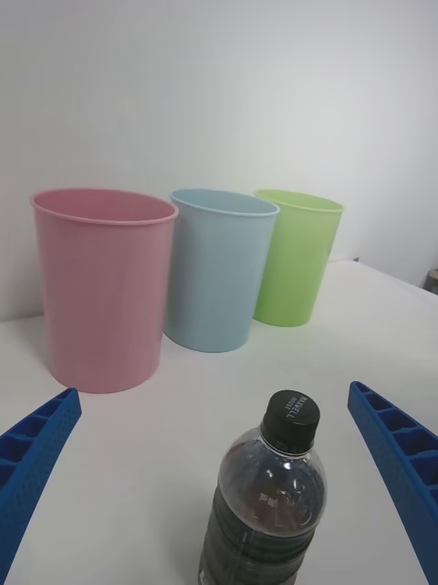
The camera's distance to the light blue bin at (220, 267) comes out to 504 millimeters.
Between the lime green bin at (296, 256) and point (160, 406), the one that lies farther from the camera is the lime green bin at (296, 256).
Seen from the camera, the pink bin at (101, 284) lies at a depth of 390 millimeters.
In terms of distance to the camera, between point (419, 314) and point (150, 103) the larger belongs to point (419, 314).
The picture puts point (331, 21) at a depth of 670 millimeters.
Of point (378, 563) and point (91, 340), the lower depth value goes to point (378, 563).
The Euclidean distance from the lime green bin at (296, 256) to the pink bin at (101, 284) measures 350 millimeters.
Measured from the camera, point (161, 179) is 608 millimeters away.
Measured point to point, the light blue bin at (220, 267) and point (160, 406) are 201 millimeters apart.
